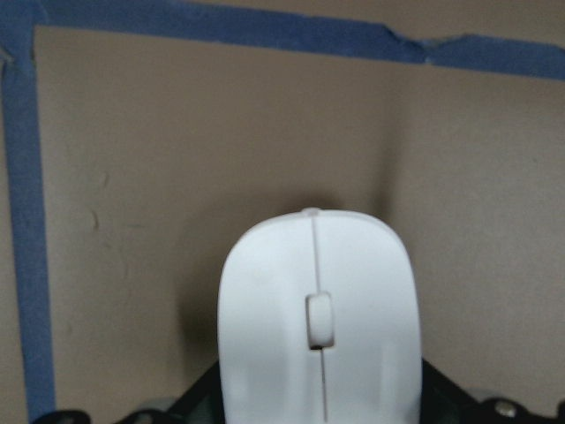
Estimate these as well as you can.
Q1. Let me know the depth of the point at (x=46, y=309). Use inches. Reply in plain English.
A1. Estimated at 5 in.

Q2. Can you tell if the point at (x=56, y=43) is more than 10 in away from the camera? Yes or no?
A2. No

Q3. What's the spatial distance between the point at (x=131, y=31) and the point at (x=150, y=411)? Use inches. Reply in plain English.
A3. Best guess: 4 in.

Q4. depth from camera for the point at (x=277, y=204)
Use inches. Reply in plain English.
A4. I'd say 5 in.

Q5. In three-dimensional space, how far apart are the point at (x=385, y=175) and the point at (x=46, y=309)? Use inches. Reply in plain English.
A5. I'd say 5 in.

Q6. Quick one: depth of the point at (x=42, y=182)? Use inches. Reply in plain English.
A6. I'd say 5 in.

